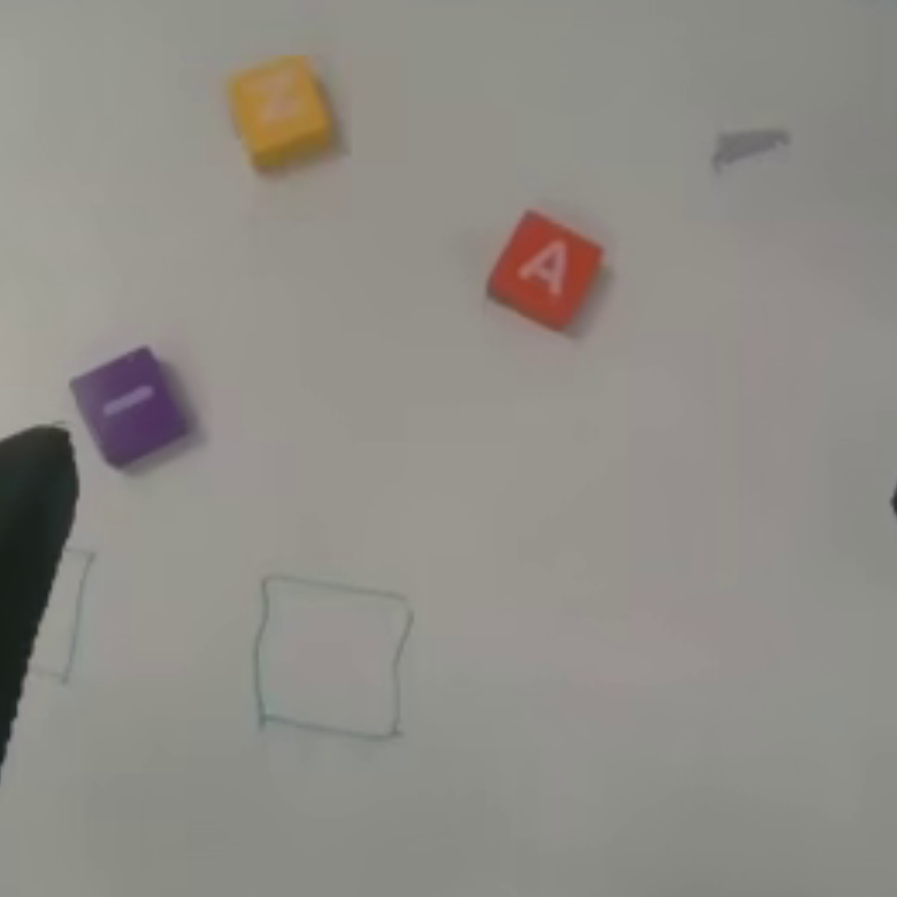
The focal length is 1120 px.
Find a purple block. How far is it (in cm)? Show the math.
Pixel: (125, 405)
Endpoints: (108, 362), (151, 453)
Span in the image = sqrt((151 - 108)^2 + (453 - 362)^2) = 101 px
Real span ≈ 3.3 cm
Distance = focal length * real span / span in the image = 1120 * 3.3 / 101 = 36.6 cm
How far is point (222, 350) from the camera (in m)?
0.391
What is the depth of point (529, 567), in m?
0.380
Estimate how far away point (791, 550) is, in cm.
38.0
